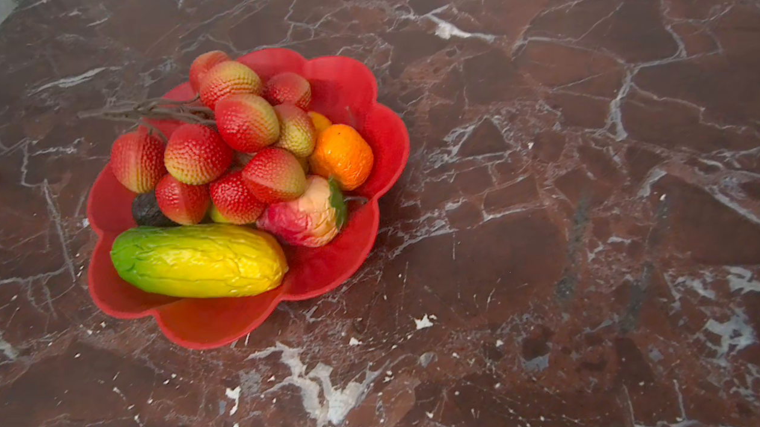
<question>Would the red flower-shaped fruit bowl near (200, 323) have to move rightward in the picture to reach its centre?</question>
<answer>Yes.</answer>
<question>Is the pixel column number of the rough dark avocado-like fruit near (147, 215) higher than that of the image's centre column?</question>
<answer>No.</answer>
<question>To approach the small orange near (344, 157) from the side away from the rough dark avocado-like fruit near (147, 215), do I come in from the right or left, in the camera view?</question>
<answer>Right.</answer>
